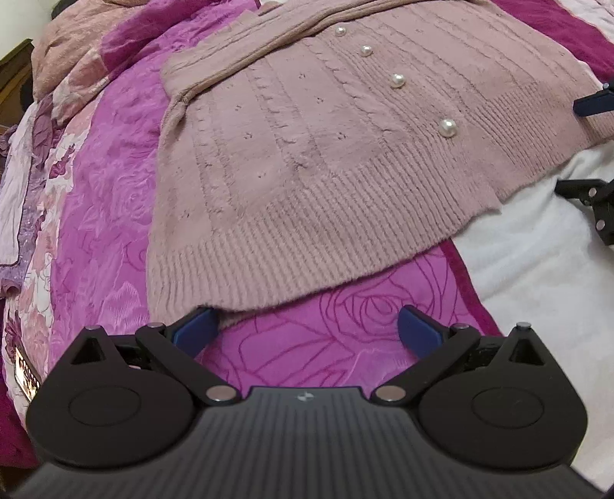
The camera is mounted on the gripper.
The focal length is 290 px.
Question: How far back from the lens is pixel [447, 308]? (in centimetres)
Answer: Pixel [447, 308] sits about 14.1 centimetres away.

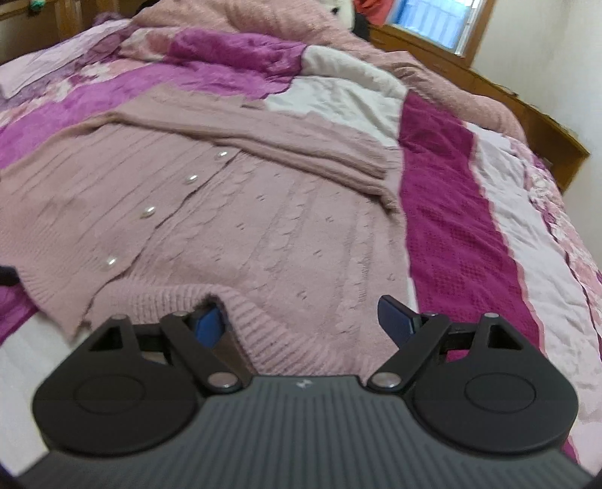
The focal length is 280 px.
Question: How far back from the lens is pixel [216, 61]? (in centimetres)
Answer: Pixel [216, 61] sits about 61.0 centimetres away.

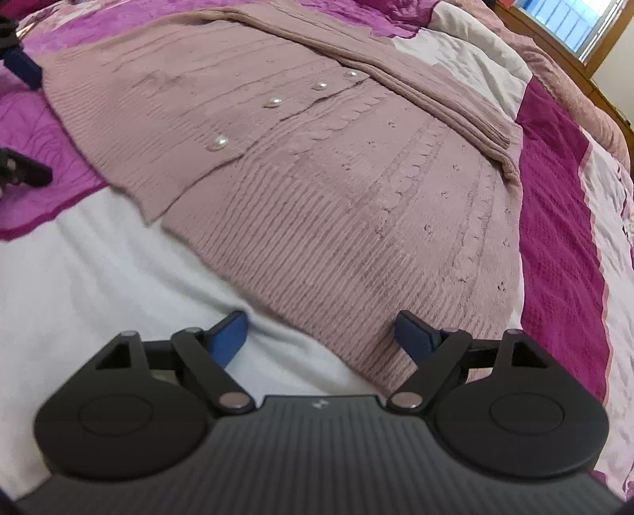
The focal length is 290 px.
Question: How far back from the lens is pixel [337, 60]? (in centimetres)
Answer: Pixel [337, 60] sits about 30.9 centimetres away.

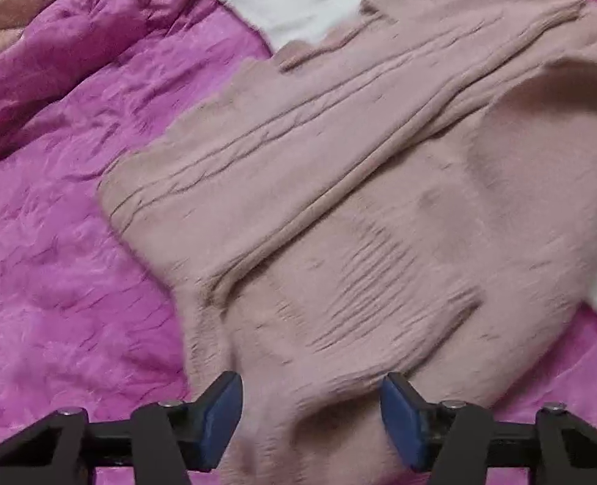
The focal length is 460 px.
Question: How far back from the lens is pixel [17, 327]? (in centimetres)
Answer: Pixel [17, 327] sits about 29.1 centimetres away.

